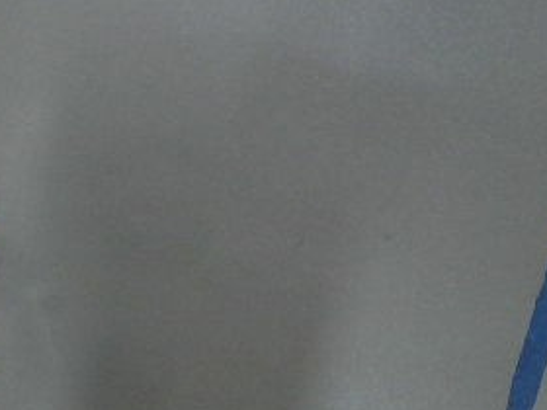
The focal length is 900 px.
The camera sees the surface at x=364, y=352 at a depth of 0.330 metres.
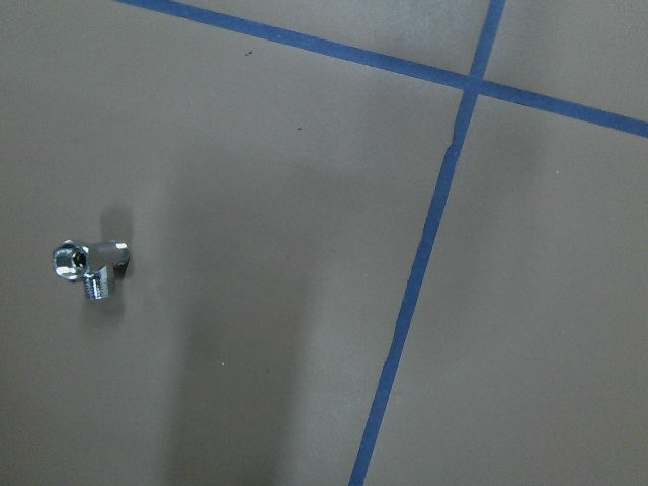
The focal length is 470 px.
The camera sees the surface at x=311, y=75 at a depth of 0.334 metres.
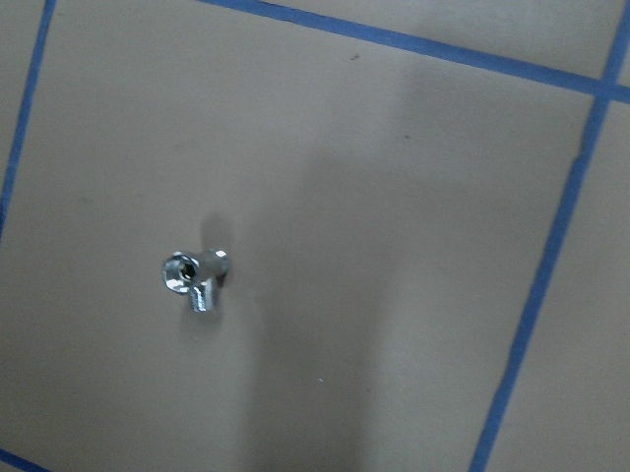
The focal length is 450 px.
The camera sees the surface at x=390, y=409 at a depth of 0.318 metres.
